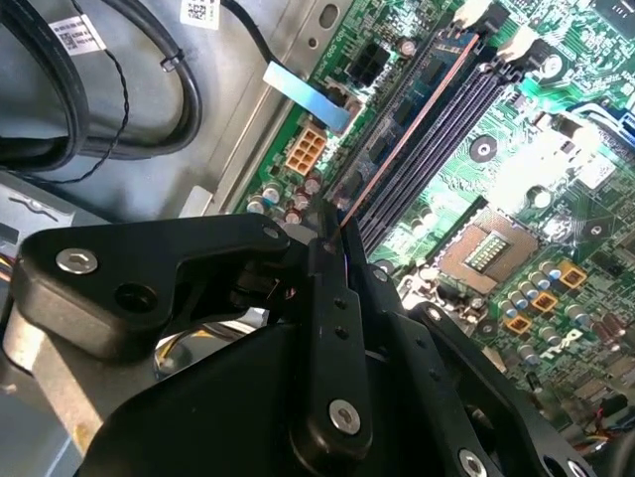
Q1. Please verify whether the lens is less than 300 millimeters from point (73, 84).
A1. Yes.

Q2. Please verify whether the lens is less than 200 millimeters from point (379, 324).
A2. Yes.

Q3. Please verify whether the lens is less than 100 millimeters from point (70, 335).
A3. Yes.

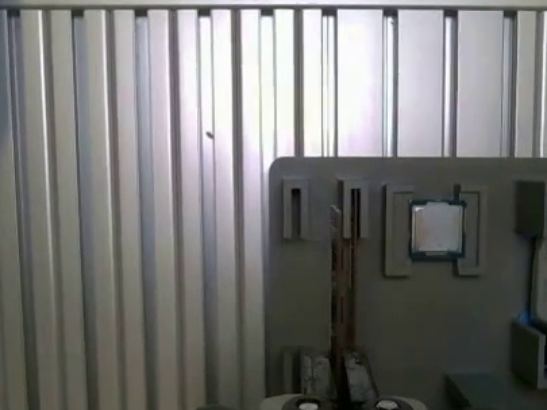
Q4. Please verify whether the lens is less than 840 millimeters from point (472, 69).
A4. Yes.

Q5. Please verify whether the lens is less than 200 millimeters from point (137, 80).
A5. No.

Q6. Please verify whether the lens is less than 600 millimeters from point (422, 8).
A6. Yes.

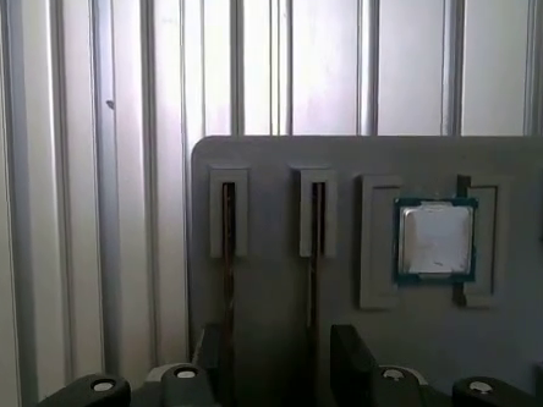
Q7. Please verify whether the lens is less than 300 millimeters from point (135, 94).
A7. Yes.

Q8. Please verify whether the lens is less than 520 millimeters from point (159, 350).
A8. Yes.

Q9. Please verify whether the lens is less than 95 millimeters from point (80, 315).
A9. No.

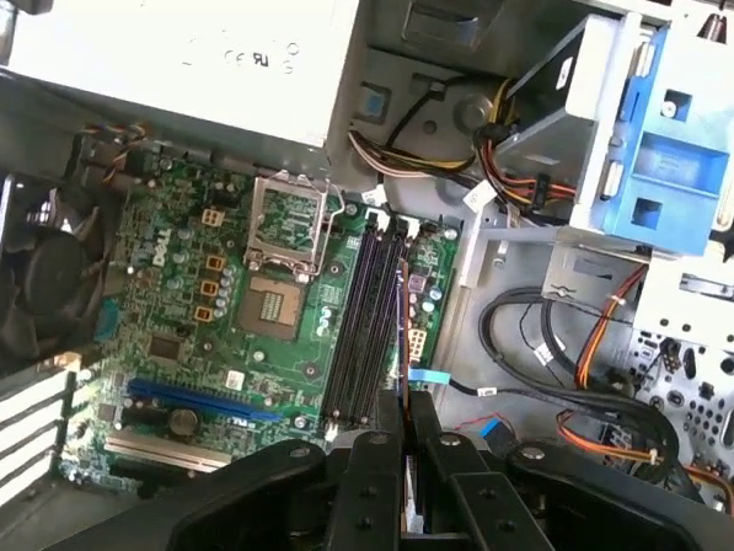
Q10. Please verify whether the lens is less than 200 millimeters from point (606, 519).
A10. Yes.

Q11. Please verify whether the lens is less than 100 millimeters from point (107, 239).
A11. No.

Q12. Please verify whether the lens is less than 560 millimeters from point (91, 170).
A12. Yes.

